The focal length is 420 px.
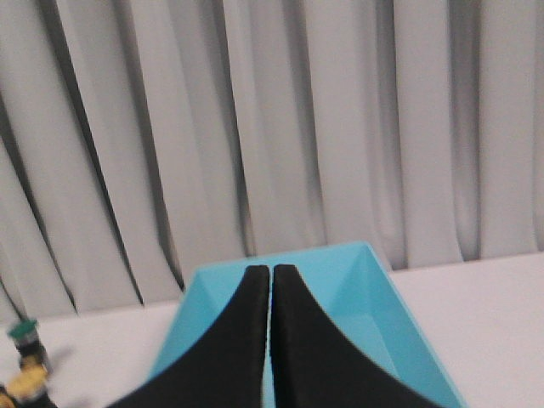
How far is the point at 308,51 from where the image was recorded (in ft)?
1.965

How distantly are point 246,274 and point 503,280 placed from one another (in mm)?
618

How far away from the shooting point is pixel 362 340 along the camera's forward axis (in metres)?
0.516

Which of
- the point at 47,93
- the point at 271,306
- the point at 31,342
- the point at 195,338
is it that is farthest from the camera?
the point at 47,93

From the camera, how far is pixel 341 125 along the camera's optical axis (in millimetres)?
594

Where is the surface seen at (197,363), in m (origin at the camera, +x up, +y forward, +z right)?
(-0.027, 0.068, -0.012)

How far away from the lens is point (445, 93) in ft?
1.883

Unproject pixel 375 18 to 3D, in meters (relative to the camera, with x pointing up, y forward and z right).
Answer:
(0.236, 0.566, 0.142)

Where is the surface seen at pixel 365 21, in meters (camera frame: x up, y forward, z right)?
(0.229, 0.559, 0.127)

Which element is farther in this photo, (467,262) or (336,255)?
(467,262)

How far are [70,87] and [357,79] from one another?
0.412 metres

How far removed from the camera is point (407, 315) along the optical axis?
39.0 cm

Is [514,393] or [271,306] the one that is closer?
[271,306]

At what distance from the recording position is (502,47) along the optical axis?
54.8cm

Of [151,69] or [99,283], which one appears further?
[99,283]

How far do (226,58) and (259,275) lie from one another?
54.3cm

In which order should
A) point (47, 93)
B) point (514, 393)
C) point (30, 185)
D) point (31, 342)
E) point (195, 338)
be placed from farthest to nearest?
point (30, 185) > point (47, 93) > point (31, 342) > point (195, 338) > point (514, 393)

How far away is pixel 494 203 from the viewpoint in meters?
0.626

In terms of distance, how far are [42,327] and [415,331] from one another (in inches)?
23.56

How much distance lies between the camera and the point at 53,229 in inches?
26.63

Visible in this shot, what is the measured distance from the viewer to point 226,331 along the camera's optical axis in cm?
7.9

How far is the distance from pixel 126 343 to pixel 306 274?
0.280m

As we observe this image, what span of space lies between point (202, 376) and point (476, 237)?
691 mm
